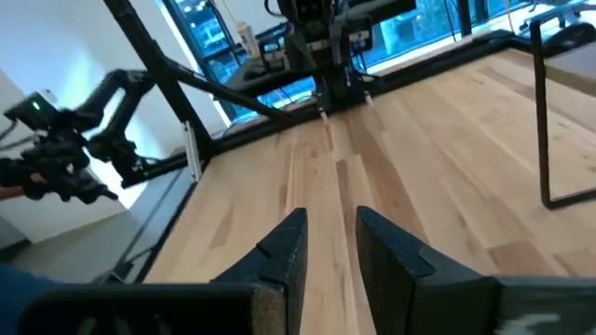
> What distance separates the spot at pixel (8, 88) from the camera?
236.9 cm.
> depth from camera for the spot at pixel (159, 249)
50.7 cm.
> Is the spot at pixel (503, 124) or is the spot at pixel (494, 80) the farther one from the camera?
The spot at pixel (494, 80).
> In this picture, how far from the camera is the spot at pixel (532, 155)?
36.0 cm.
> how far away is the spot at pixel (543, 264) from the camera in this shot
25.4 cm.
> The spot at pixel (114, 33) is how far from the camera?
278.1 cm.
